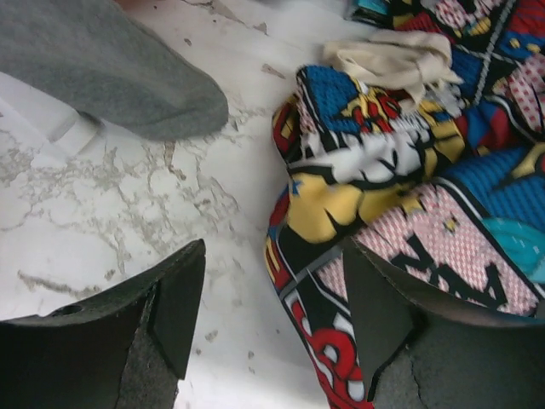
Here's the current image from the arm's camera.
Between point (78, 178) and point (398, 185), the lens is nearest to point (398, 185).
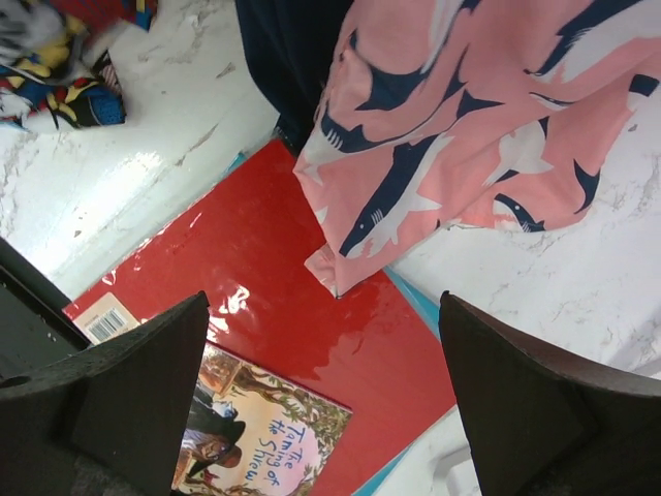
Between point (245, 461) and point (162, 373), the lens is nearest to point (162, 373).
